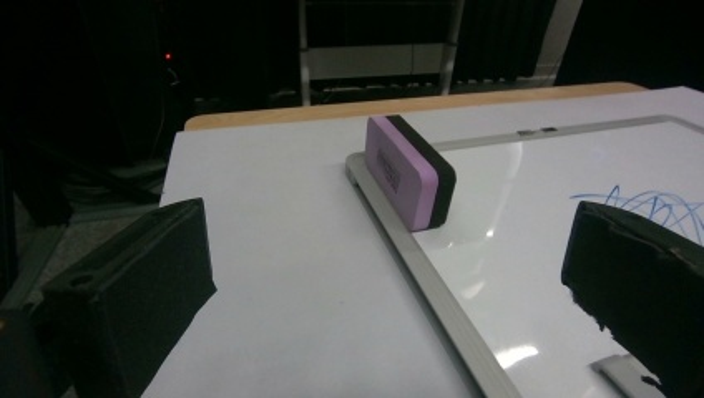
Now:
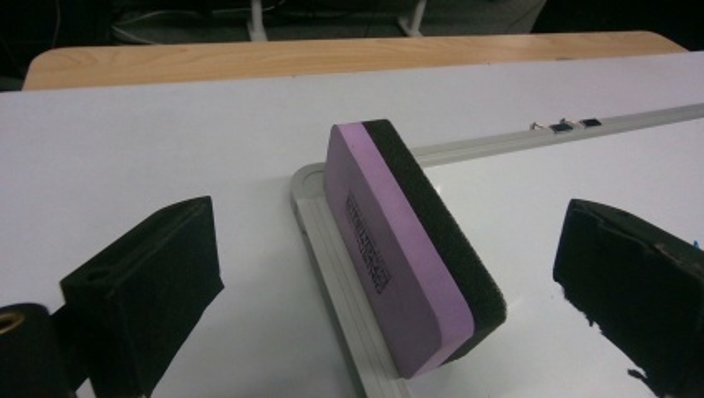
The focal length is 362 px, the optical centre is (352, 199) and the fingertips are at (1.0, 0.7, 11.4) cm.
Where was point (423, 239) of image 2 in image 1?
[414, 151]
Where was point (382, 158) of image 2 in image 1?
[395, 127]
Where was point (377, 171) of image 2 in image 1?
[392, 131]
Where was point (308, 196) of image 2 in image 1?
[356, 165]
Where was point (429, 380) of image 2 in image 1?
[428, 235]
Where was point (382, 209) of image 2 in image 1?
[394, 143]
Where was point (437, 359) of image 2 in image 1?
[424, 203]
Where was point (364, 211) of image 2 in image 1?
[386, 151]
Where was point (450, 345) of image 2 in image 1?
[428, 188]
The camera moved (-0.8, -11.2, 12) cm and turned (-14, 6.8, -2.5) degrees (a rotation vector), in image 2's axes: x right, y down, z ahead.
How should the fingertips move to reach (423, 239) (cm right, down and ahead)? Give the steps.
Match in image 1: (414, 151)
Lens distortion: small
Without the rotation = (414, 151) rotated by (14, -6.8, 2.5) degrees = (377, 59)
Disparity in y = 59 - 239 = -180 px
Pixels from centre = 59 - 199 = -140 px
Depth = (focal length * move down - pixels from centre * move ahead) / disparity = (362 * (-11.2) - (-140) * 12) / (-180) = (-4054.4 - (-1680)) / (-180) = -2374.4 / (-180) = 13.2 cm
Right of the camera = (x - centre x) * depth / focal length = (423 - 352) * 13.2 / 362 = 2.6 cm
Down from the camera = (y - centre y) * depth / focal length = (239 - 199) * 13.2 / 362 = 1.5 cm
Offset = (right, down, depth) - fingertips = (2.6, 1.5, 13.2) - (1.0, 0.7, 11.4) = (1.6, 0.8, 1.8) cm
Would the fingertips close on that exact spot? no
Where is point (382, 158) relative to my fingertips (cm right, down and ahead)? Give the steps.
Match in image 1: (395, 127)
Lens distortion: small
Without the rotation = (395, 127) rotated by (14, -6.8, 2.5) degrees = (359, 30)
Disparity in y = 30 - 158 = -128 px
Pixels from centre = 30 - 199 = -169 px
Depth = (focal length * move down - pixels from centre * move ahead) / disparity = (362 * (-11.2) - (-169) * 12) / (-128) = (-4054.4 - (-2028)) / (-128) = -2026.4 / (-128) = 15.8 cm
Right of the camera = (x - centre x) * depth / focal length = (382 - 352) * 15.8 / 362 = 1.3 cm
Down from the camera = (y - centre y) * depth / focal length = (158 - 199) * 15.8 / 362 = -1.8 cm
Offset = (right, down, depth) - fingertips = (1.3, -1.8, 15.8) - (1.0, 0.7, 11.4) = (0.3, -2.5, 4.4) cm
Would the fingertips close on that exact spot? no
